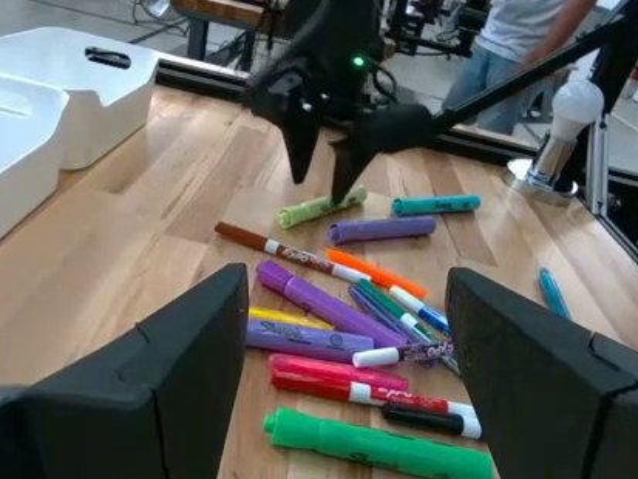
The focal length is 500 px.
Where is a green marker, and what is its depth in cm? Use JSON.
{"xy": [396, 455], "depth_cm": 25.4}
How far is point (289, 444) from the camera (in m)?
0.255
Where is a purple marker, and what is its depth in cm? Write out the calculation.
Pixel: (280, 280)
Edges: (257, 267), (392, 345)
Size in pixels = sqrt((392 - 257)^2 + (345 - 267)^2) = 156 px
Real size ≈ 11.3 cm
Depth = focal length * real size / size in pixels = 500 * 11.3 / 156 = 36.2 cm
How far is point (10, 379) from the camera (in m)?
0.261
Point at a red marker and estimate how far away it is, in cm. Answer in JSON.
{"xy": [348, 391], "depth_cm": 28.9}
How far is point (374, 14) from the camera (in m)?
0.363
